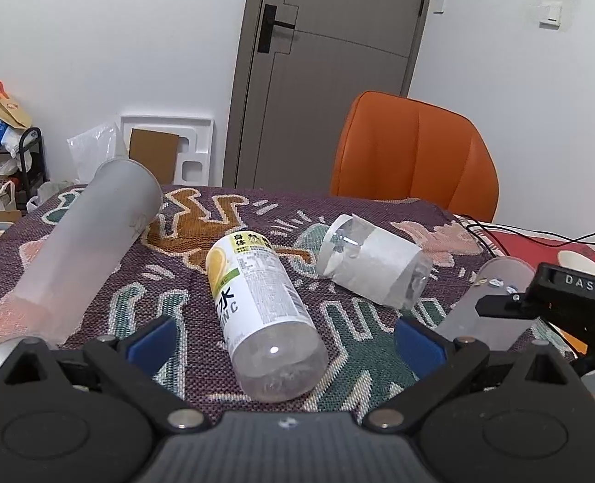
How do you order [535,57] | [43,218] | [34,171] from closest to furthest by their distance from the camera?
[43,218] < [535,57] < [34,171]

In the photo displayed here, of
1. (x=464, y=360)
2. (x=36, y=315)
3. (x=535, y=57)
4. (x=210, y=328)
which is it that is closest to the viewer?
(x=464, y=360)

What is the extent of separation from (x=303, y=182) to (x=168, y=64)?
2.852 feet

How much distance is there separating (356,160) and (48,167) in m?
1.554

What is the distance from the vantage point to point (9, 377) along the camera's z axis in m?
0.060

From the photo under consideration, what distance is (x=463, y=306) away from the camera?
0.262 metres

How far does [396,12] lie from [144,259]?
1.585 metres

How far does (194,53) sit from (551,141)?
139.8 centimetres

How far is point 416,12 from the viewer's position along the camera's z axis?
4.235 ft

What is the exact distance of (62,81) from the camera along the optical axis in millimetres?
1174

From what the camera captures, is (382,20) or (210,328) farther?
(382,20)

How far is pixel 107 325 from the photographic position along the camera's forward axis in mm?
229

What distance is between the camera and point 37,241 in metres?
0.287

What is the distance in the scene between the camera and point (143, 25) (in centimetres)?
114.5

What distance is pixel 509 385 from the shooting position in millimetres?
64

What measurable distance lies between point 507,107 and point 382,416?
122.2cm

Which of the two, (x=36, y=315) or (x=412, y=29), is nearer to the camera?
(x=36, y=315)

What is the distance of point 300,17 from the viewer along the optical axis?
125.2cm

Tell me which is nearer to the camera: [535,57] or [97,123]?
[535,57]

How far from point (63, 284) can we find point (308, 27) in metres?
1.466

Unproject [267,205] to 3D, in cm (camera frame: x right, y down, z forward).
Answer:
(-3.9, -4.6, 43.8)

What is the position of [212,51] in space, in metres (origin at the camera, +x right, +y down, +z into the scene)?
(-0.365, -0.825, 1.286)

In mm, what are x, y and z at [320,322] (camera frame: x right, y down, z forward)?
(20, 69, 284)
